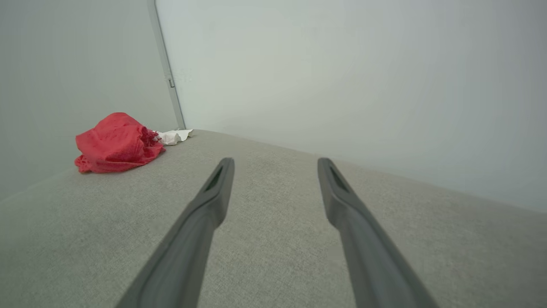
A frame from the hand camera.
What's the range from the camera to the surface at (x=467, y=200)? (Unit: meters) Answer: 0.302 meters
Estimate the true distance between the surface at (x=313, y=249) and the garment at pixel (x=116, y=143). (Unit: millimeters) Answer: 408 millimeters
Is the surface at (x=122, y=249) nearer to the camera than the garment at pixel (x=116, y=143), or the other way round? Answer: the surface at (x=122, y=249)
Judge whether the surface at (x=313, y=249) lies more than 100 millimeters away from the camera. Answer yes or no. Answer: yes
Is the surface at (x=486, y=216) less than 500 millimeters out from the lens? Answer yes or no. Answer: yes
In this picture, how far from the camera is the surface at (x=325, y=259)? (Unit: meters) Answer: 0.213 meters
